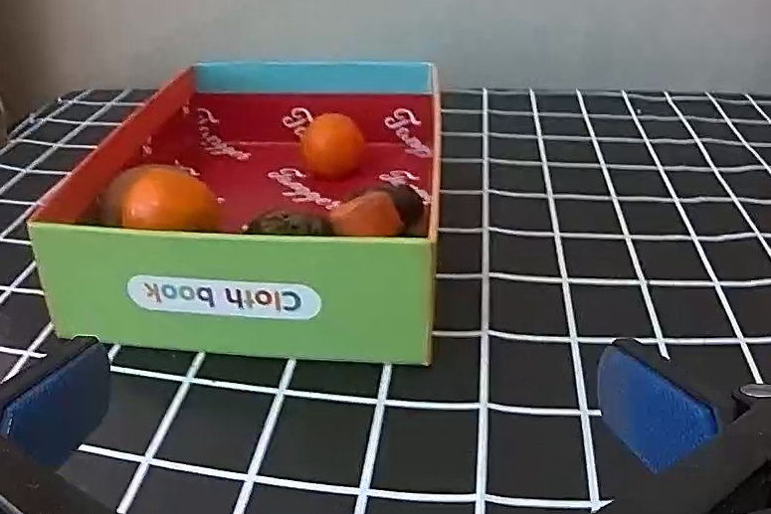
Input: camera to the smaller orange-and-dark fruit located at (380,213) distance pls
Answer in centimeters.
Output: approximately 36.0 cm
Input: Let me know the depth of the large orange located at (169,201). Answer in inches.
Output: approximately 12.1 in
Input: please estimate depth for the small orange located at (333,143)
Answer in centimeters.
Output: approximately 45.0 cm
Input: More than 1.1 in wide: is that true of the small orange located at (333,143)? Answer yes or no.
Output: yes
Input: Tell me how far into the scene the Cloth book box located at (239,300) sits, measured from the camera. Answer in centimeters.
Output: approximately 28.8 cm
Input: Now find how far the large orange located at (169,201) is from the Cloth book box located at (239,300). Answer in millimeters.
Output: approximately 54 mm
